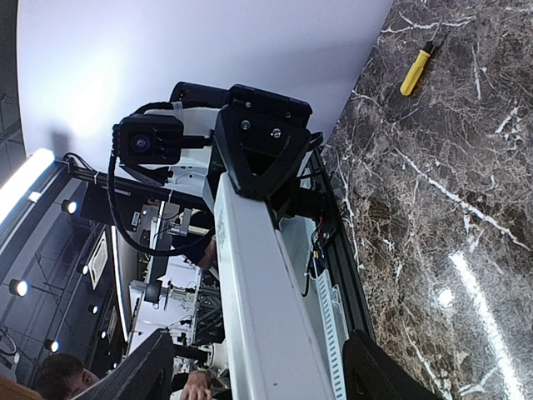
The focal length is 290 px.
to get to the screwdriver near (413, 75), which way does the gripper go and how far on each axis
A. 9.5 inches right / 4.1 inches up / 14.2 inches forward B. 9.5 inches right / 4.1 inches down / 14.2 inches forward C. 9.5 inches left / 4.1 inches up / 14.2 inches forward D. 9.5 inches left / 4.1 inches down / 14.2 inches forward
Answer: A
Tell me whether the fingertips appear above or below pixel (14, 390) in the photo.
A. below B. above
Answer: B
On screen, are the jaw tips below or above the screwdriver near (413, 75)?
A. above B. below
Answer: B
